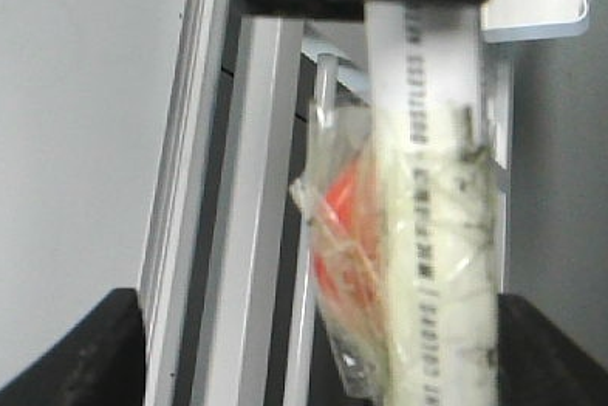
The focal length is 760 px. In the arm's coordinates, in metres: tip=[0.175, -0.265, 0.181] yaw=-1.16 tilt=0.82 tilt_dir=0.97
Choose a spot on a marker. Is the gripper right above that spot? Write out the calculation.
Marker: pixel (437, 301)
Going straight down, the gripper lands at: (315, 346)
Offset right in the picture ≈ 0.024 m
Offset up in the picture ≈ 0.005 m
Picture right, in the arm's axes = (cos(yaw), sin(yaw)) = (cos(-1.16), sin(-1.16)) = (0.399, -0.917)
Picture up, in the arm's axes = (-sin(yaw), cos(yaw)) = (0.917, 0.399)
Move = offset right × picture right + offset up × picture up = 0.024 × (0.399, -0.917) + 0.005 × (0.917, 0.399) = (0.014, -0.020) m
Goal = tip + move = (0.175, -0.265) + (0.014, -0.020) = (0.189, -0.285) m
Length of the move = √(0.014² + (-0.020)²) = 0.024 m
Lined up (within 0.02 m)? 0.024 ≥ 0.02, so no
